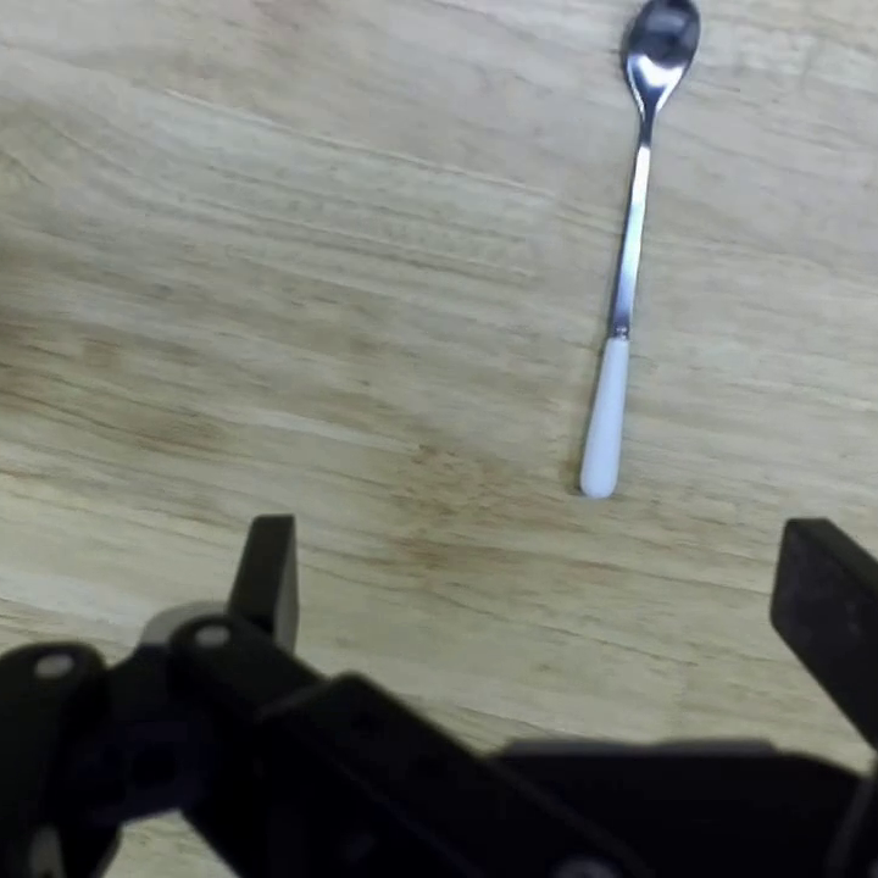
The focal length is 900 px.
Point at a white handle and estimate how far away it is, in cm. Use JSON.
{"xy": [605, 431], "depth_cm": 33.0}
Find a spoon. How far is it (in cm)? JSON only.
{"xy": [648, 65], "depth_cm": 30.3}
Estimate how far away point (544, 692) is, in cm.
35.9
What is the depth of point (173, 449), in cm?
33.9
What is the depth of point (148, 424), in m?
0.337
